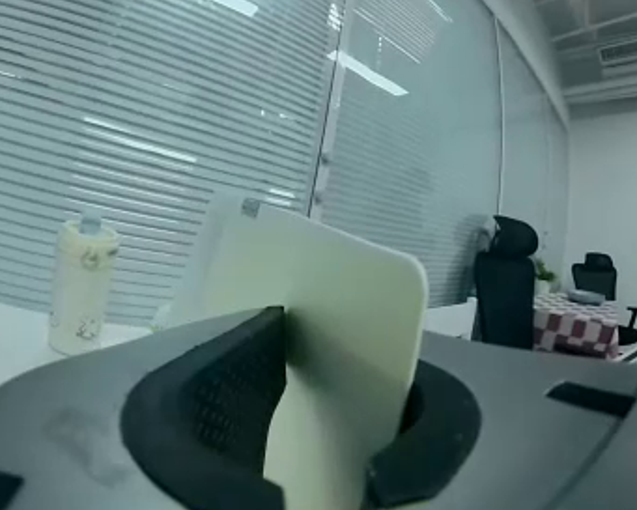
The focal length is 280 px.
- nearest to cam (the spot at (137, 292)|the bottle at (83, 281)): bottle at (83, 281)
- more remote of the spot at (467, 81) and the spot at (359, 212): spot at (467, 81)
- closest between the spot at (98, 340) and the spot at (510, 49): spot at (98, 340)
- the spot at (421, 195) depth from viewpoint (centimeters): 90.8
